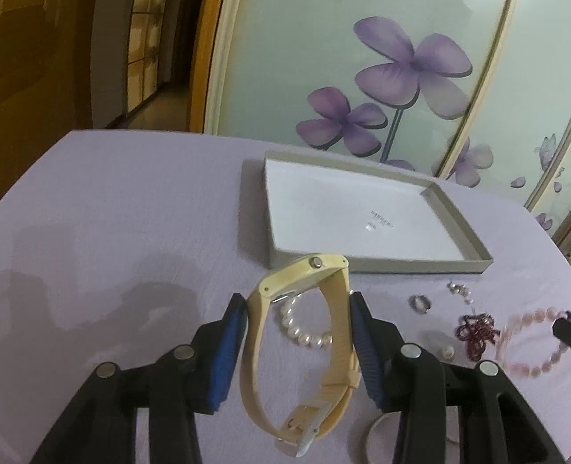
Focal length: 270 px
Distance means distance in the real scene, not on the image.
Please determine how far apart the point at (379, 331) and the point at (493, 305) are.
Around 297 mm.

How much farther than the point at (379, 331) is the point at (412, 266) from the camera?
Around 178 mm.

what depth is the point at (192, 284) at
Around 216 mm.

